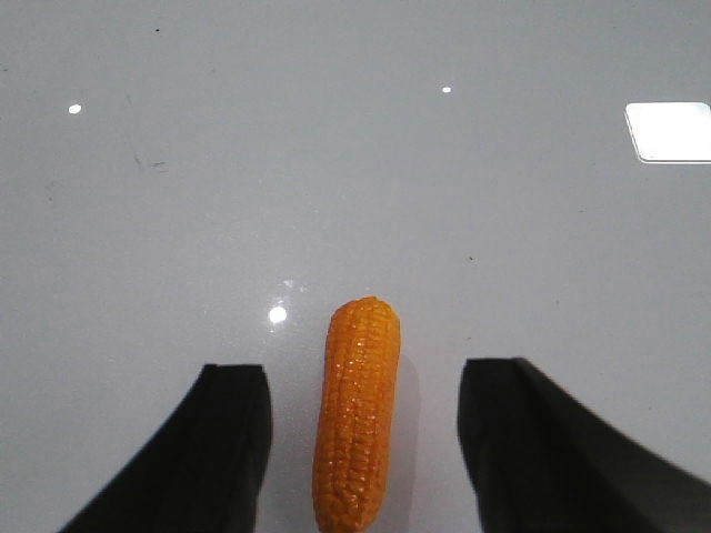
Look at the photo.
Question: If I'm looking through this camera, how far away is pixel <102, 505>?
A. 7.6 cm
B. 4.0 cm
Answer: A

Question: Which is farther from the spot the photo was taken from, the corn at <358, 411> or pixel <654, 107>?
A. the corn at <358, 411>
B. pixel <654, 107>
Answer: B

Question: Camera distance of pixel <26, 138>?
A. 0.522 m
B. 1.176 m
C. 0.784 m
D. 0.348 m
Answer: A

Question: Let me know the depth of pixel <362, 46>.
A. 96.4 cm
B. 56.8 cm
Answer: B

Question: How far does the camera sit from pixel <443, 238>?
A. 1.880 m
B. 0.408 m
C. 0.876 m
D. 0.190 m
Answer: B

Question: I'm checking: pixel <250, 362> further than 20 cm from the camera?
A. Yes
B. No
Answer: A

